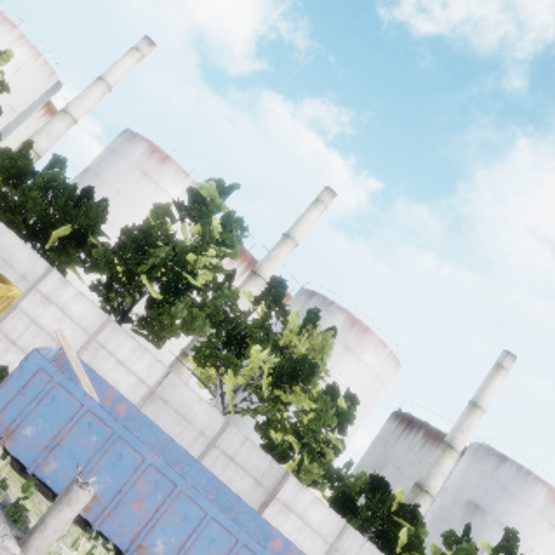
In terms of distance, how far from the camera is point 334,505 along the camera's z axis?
2557cm

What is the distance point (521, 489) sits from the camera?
56270 mm

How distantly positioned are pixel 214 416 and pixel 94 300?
32.8 m

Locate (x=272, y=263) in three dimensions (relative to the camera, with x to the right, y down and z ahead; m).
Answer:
(-0.56, -1.57, 52.40)

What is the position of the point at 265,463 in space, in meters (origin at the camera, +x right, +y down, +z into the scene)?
(-0.48, 6.65, 21.46)

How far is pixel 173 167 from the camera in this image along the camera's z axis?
170ft

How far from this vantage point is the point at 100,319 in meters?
21.0

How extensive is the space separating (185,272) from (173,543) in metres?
11.2

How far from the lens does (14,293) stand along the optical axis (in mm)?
17687

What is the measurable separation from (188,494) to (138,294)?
1169 cm

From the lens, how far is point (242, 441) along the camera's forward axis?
21.4 metres

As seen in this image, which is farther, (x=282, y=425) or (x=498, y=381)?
(x=498, y=381)

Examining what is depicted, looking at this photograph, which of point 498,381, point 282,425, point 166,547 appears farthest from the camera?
point 498,381

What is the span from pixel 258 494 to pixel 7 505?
11.1 metres

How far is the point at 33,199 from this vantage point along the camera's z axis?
25.6 meters

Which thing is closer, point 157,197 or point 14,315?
point 14,315

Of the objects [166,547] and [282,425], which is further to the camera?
[282,425]

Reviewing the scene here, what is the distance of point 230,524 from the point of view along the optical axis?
14360mm

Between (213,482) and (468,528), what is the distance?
15.6 m

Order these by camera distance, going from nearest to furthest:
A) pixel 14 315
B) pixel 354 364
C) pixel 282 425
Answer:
pixel 14 315 < pixel 282 425 < pixel 354 364

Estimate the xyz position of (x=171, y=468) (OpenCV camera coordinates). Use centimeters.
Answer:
(-260, 454, 1422)

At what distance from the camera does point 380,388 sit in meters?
55.7

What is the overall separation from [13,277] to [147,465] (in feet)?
33.6
